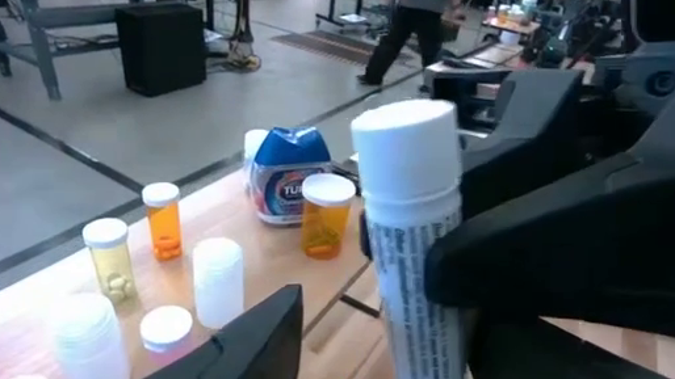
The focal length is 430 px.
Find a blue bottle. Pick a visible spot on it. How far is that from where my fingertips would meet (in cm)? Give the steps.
Where the fingertips would meet: at (390, 307), depth: about 11.0 cm
Blue bottle: at (284, 175), depth: about 37.9 cm
Ahead = object depth - fingertip depth = 37.9 - 11.0 = 26.9 cm
Right of the fingertips: about -6.9 cm
Down from the fingertips: about -7.1 cm
Total distance = sqrt(ahead^2 + right^2 + down^2) = sqrt(26.9^2 + (-6.9)^2 + (-7.1)^2) = 28.7 cm
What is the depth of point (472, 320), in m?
0.094
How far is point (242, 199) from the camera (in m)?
0.445
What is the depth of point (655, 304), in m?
0.072
